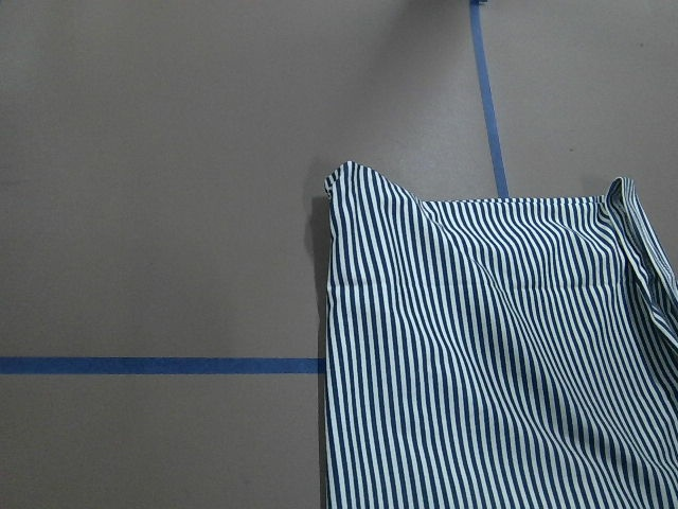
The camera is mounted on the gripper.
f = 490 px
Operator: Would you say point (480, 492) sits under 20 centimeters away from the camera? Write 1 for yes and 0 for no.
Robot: 0
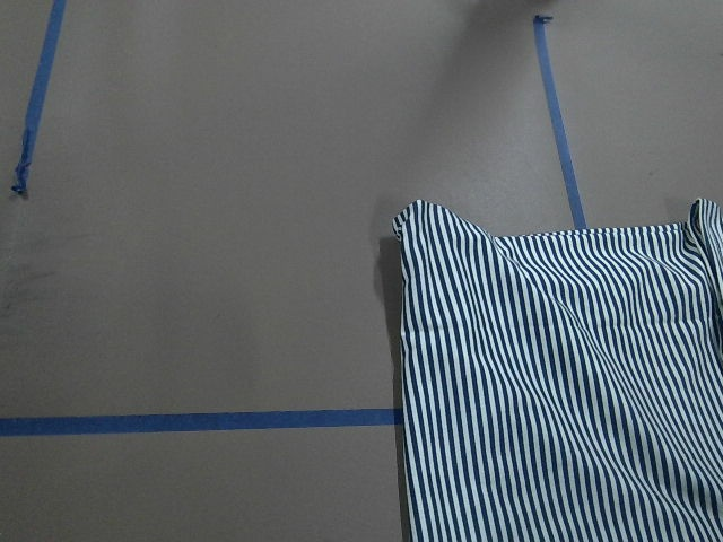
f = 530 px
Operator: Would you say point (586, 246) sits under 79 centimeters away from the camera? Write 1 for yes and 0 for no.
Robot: 1
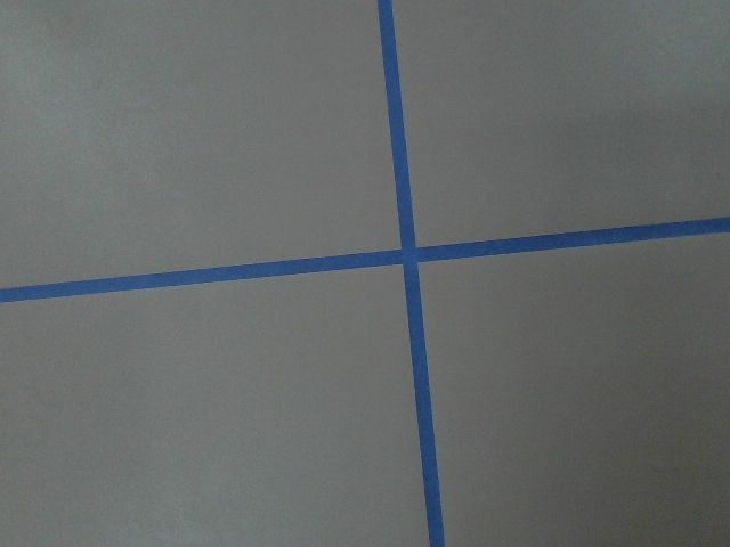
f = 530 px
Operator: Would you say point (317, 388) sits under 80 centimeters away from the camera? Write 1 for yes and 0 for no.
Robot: 1
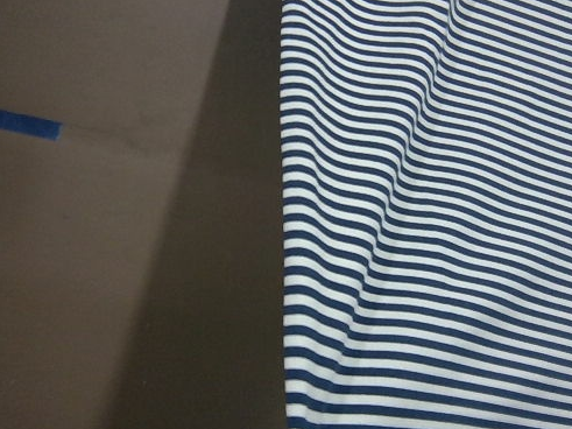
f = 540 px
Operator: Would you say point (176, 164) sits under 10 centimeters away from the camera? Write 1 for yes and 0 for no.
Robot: 0
